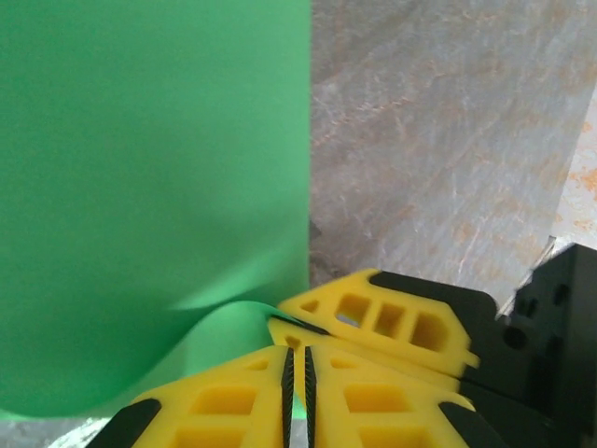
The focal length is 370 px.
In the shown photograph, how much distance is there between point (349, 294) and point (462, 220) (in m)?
0.161

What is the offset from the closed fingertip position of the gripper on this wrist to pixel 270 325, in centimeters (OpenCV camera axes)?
(-0.9, 0.0, 3.2)

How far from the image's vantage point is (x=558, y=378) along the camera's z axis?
0.091 metres

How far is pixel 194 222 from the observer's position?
3.93 inches

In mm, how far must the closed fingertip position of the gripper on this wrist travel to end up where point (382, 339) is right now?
30

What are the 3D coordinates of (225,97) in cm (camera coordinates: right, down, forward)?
(-1.8, -3.3, 9.5)

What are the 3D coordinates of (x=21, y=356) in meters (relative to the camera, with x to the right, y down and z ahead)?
(-0.059, 0.028, 0.079)

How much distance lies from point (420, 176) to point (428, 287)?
8.5 cm

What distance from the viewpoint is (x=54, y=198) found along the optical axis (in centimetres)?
7.4

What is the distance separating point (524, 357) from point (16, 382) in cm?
12.5

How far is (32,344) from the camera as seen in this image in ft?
0.261

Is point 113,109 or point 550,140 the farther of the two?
point 550,140

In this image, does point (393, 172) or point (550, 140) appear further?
point (550, 140)

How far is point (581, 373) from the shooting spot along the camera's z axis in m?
0.091

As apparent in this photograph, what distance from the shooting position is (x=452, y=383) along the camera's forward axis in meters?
0.098

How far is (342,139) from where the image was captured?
0.437 feet

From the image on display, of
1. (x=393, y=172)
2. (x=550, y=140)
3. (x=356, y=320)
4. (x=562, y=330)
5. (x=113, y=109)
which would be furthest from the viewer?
(x=550, y=140)

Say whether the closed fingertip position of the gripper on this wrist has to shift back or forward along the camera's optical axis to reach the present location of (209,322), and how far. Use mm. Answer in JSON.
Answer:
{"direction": "forward", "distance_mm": 20}

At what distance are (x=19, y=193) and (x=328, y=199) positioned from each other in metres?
0.095

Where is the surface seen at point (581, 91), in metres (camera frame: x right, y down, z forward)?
(0.311, -0.145, 0.393)

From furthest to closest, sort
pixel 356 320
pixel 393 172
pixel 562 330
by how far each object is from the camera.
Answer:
pixel 393 172 > pixel 356 320 > pixel 562 330

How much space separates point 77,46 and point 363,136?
99 mm

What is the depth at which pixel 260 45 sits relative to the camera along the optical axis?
0.319 ft

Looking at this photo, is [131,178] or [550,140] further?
[550,140]

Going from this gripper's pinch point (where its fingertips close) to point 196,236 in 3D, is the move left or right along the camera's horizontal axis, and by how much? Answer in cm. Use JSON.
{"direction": "left", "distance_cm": 2.8}

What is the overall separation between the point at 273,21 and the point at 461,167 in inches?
6.41

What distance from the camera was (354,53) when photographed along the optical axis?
124mm
